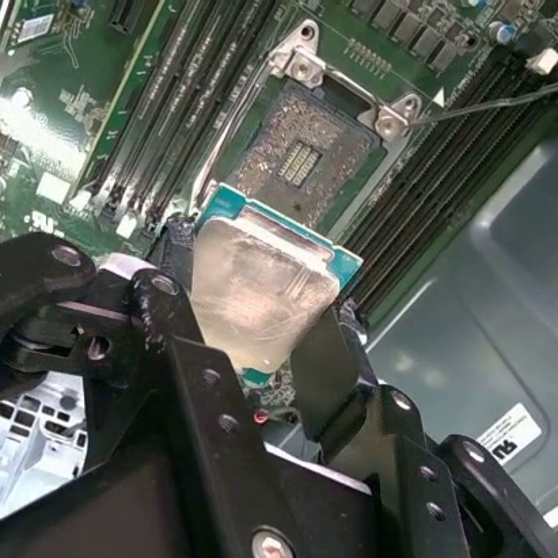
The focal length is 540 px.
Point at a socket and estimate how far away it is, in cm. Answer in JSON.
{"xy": [307, 147], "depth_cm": 24.3}
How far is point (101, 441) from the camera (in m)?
0.101
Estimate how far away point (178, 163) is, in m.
0.248
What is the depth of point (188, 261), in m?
0.131
